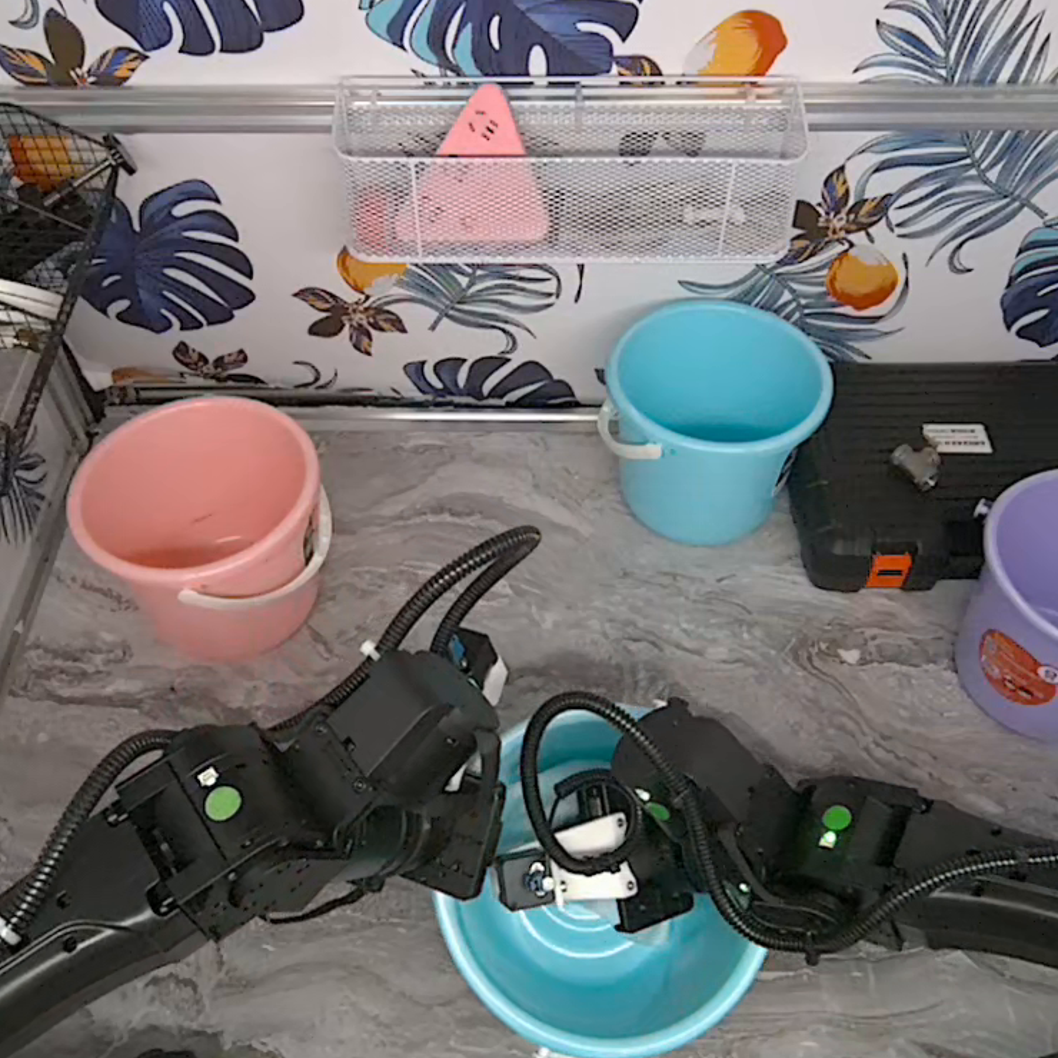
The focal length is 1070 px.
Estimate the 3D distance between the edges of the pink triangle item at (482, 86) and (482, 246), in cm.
13.3
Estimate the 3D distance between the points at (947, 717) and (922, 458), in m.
0.26
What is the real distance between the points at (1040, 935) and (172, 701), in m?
0.77
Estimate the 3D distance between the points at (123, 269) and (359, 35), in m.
0.39
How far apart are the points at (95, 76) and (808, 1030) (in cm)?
99.9
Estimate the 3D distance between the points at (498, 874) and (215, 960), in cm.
34.4
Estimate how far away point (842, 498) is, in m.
1.07
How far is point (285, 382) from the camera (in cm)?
129.3
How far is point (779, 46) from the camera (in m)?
0.92
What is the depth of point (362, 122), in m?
0.95
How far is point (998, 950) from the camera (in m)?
0.52
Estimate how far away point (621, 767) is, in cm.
60.9
